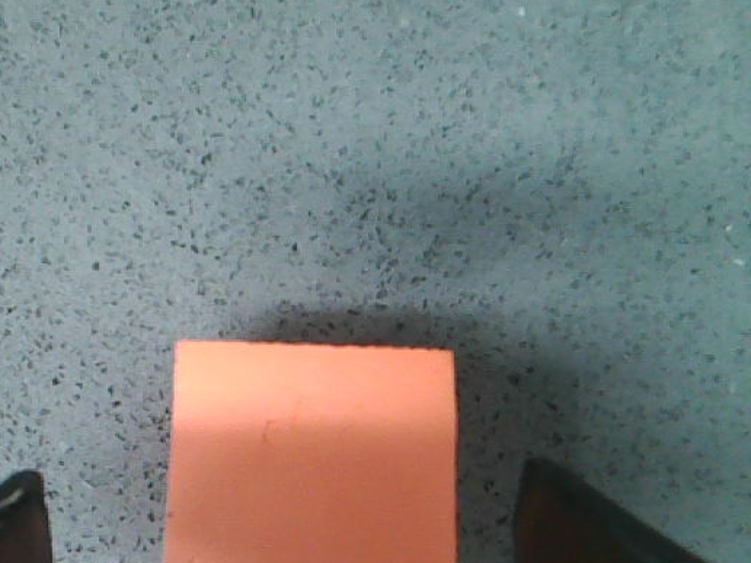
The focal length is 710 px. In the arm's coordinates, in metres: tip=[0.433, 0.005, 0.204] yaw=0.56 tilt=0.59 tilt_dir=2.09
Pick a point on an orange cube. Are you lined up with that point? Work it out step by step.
Orange cube: at (312, 514)
Spot straight below the gripper: (294, 515)
Error right in the picture: about 0.004 m
Error up in the picture: about 0.000 m
Picture right, in the arm's axes = (cos(yaw), sin(yaw)) = (cos(0.56), sin(0.56)) = (0.847, 0.531)
Picture up, in the arm's axes = (-sin(yaw), cos(yaw)) = (-0.531, 0.847)
Move = error right * picture right + error up * picture up = 0.004 * (0.847, 0.531) + 0.000 * (-0.531, 0.847) = (0.003, 0.002) m
Target = tip + move = (0.433, 0.005) + (0.003, 0.002) = (0.436, 0.007) m
Length of the move = sqrt(0.003^2 + 0.002^2) = 0.004 m
Lined up (within 0.02 m)? 0.004 < 0.02, so yes
